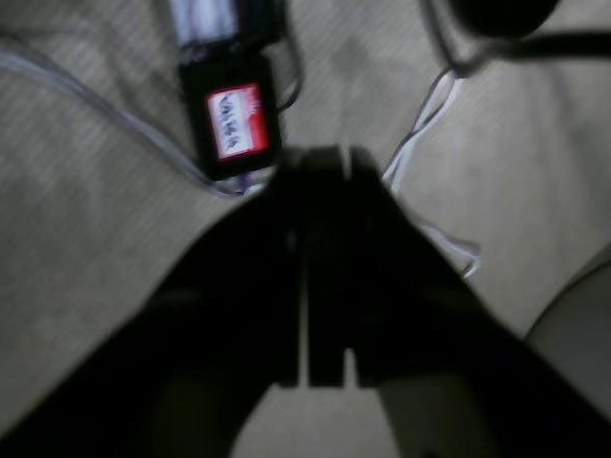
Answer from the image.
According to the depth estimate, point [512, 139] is 11.2 inches from the camera.
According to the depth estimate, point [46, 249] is 8.5 inches from the camera.
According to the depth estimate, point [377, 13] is 8.7 inches from the camera.
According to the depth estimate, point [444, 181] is 11.1 inches from the camera.
